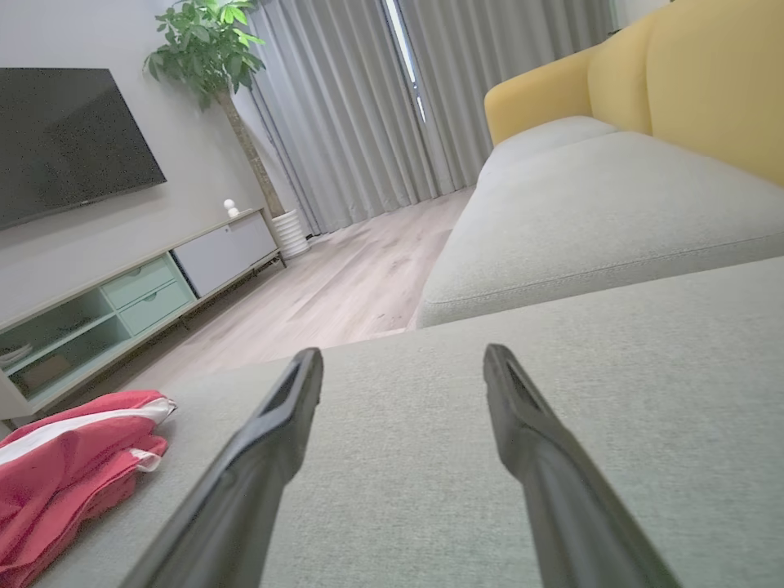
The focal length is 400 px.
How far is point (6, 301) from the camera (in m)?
1.803
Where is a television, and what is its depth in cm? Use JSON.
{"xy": [21, 144], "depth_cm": 188.4}
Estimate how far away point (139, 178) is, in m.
2.435
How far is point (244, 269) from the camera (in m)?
2.743
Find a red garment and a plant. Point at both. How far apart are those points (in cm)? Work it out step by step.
Red garment: at (2, 519), depth ~ 31.1 cm
Plant: at (206, 60), depth ~ 281.9 cm
Difference across the image ~ 231.1 cm
Depth difference = 281.9 - 31.1 = 250.8 cm
Total distance = sqrt(difference across the image**2 + depth difference**2) = sqrt(231.1**2 + 250.8**2) = 341.0 cm
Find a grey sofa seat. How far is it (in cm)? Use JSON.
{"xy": [602, 213], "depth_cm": 61.4}
